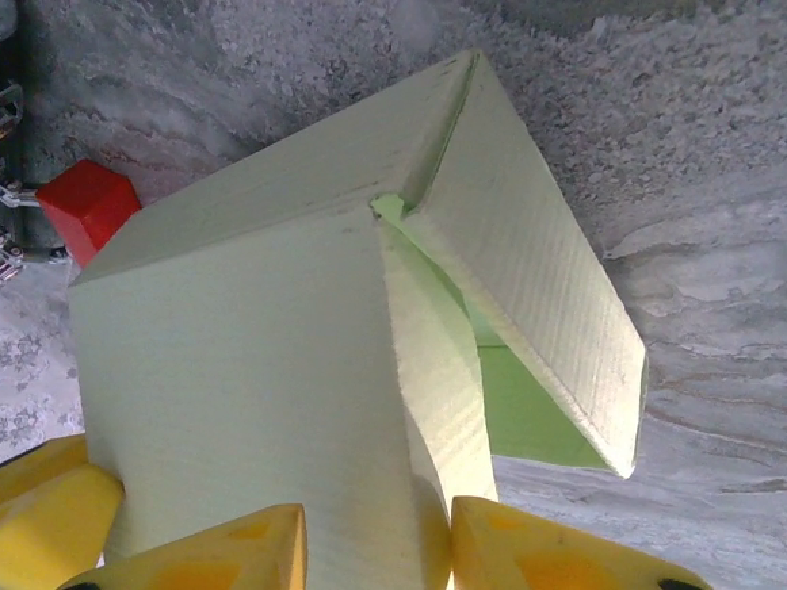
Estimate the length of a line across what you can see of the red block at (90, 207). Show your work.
Real span ≈ 4.0 cm
Opposite edges: (57, 230), (129, 181)
Span in pixels = √((129 - 57)² + (230 - 181)²) = 87 px
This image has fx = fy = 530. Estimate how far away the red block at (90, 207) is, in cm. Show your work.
Depth = focal length · real span / span in pixels = 530 · 4.0 / 87 = 24.4 cm
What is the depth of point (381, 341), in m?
0.091
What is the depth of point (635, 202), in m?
0.122
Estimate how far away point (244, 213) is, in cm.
12.0
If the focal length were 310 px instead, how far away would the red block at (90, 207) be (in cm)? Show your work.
Depth = focal length · real span / span in pixels = 310 · 4.0 / 87 = 14.3 cm
